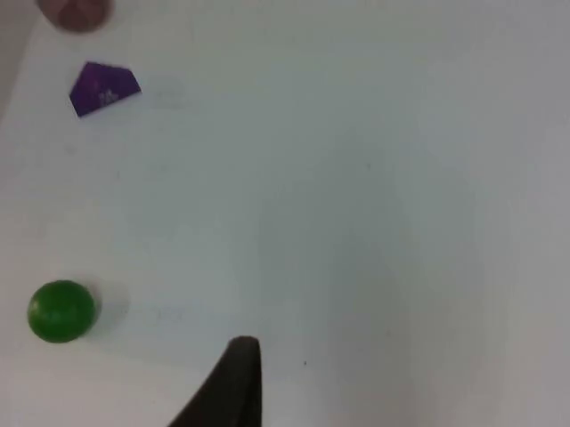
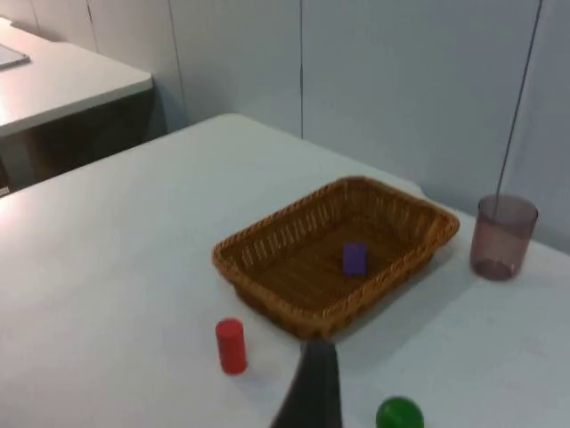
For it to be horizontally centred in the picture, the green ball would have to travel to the left.
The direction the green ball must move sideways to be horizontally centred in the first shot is right.
